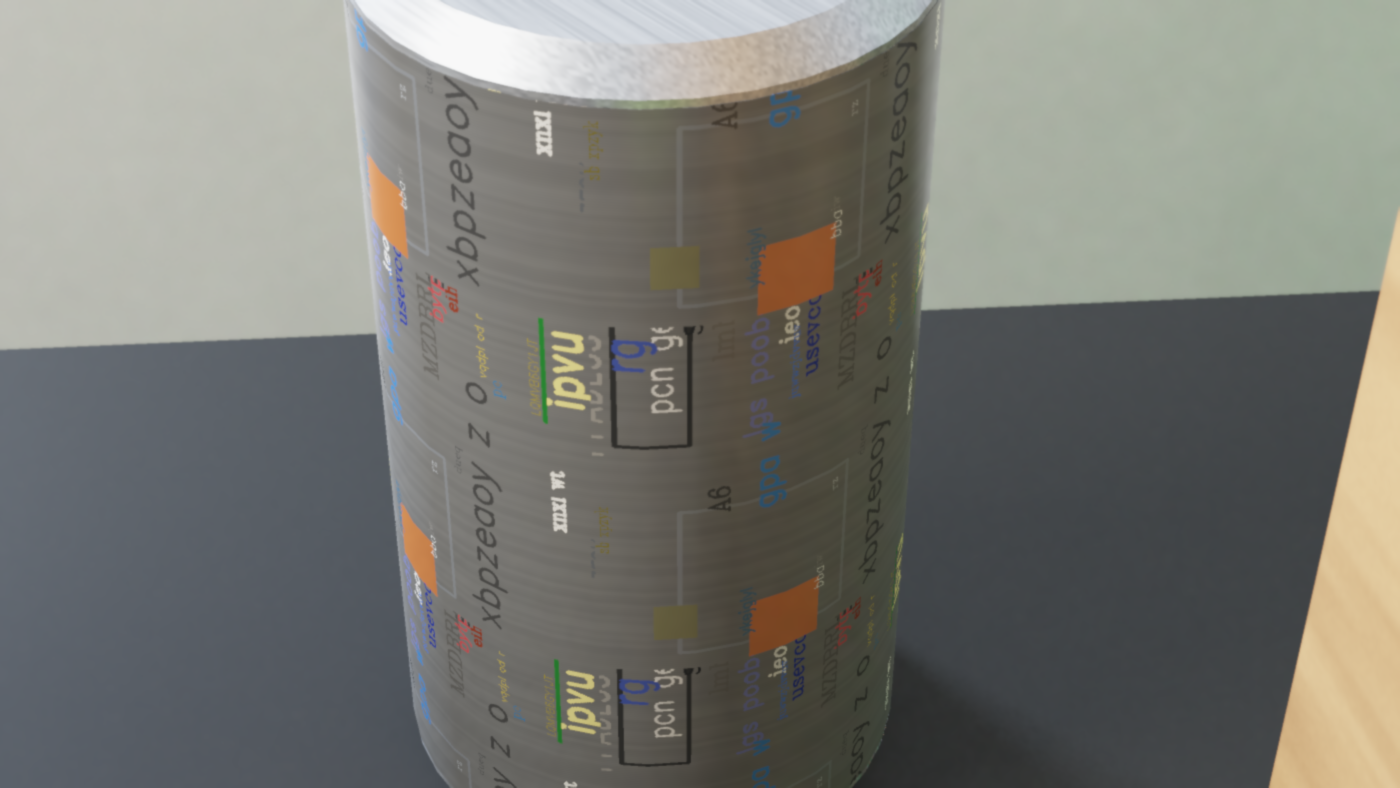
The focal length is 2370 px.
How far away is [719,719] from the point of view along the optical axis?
28.9 centimetres

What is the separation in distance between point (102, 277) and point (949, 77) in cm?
24.1

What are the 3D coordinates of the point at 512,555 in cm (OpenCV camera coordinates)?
(-2.2, 1.9, 27.6)

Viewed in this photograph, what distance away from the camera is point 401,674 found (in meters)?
0.337

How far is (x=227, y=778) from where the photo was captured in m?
0.321

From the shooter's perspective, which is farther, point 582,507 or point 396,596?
point 396,596

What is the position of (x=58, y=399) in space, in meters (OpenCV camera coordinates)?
(-0.104, 0.001, 0.386)

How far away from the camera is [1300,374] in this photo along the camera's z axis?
39.2cm

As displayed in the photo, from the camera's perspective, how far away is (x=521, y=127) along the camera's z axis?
0.780 ft

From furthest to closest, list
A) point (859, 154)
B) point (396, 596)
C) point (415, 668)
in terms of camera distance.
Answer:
point (396, 596), point (415, 668), point (859, 154)

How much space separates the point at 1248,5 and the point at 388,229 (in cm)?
42.5

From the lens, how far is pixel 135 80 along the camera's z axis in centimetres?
62.4

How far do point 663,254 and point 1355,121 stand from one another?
1.513ft

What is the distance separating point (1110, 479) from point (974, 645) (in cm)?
4.5

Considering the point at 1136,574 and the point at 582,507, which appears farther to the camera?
the point at 1136,574

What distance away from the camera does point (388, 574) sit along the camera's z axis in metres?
0.353

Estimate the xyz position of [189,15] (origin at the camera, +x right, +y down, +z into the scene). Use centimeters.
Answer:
(-13.2, -9.8, 61.3)

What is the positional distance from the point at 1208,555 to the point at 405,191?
156 millimetres

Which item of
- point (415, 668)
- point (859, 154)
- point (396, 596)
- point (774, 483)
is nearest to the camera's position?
point (859, 154)

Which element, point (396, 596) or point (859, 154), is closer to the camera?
point (859, 154)

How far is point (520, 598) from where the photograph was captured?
28.0 centimetres

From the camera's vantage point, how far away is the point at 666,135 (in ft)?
0.774

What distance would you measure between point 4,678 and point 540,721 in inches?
3.56
